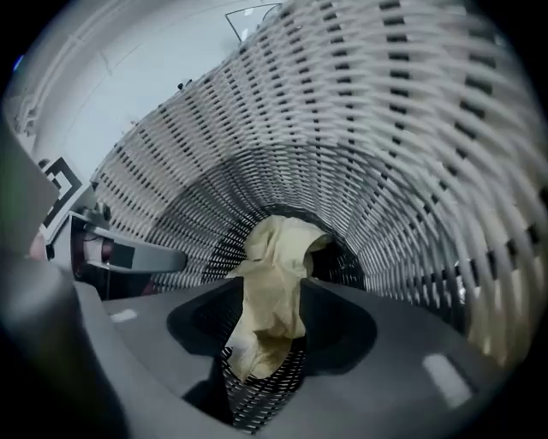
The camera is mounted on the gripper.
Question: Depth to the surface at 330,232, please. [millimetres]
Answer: 216 millimetres

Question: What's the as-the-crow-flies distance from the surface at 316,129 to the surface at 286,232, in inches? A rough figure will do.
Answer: 8 inches

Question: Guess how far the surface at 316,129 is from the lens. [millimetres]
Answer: 110 millimetres

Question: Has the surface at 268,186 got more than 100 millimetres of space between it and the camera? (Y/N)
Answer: Y

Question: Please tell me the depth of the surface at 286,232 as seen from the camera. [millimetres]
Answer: 273 millimetres

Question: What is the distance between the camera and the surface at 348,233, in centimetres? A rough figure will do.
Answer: 17 centimetres

